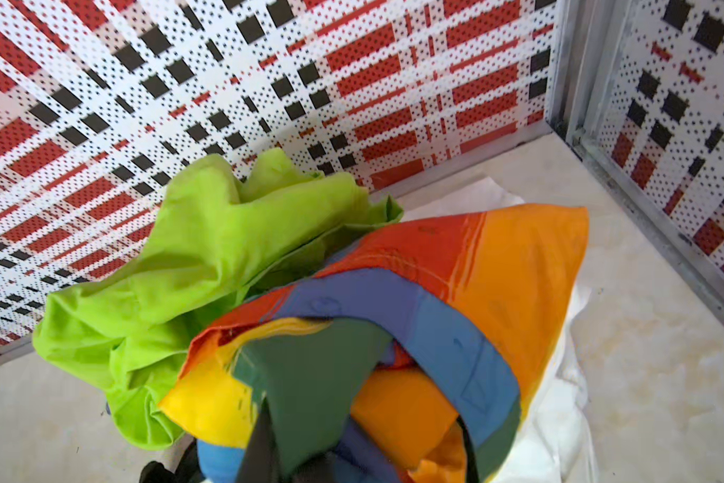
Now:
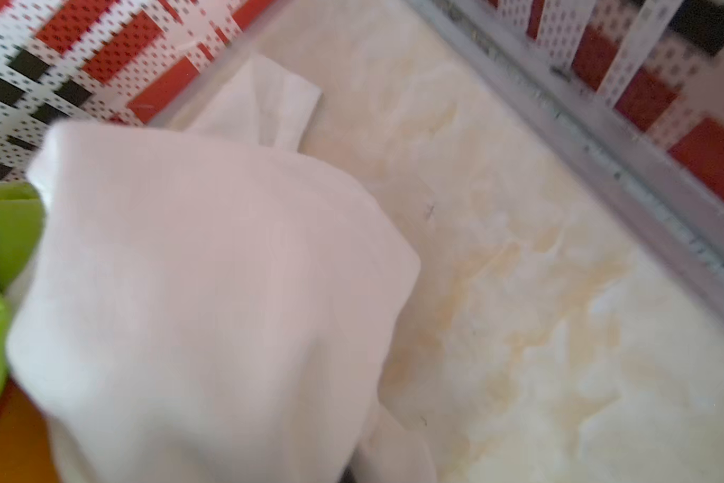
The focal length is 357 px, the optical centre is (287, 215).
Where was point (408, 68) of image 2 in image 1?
[591, 210]
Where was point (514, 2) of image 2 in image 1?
[658, 191]
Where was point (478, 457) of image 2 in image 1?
[624, 424]
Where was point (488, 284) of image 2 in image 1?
[637, 337]
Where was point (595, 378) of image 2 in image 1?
[701, 397]
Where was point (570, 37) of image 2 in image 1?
[695, 221]
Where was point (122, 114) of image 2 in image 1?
[364, 179]
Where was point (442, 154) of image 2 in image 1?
[611, 262]
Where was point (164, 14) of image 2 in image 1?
[424, 134]
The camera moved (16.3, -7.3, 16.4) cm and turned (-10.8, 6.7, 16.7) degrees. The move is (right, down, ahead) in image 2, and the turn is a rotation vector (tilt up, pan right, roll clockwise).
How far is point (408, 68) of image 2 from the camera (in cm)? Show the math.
Same point in image 1: (591, 210)
Lens distortion: small, but non-square pixels can throw off triangulation
Estimated depth ≈ 19.7 cm
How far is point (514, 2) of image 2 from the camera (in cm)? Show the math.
Same point in image 1: (658, 191)
Lens distortion: small, but non-square pixels can throw off triangulation
Estimated depth ≈ 21.4 cm
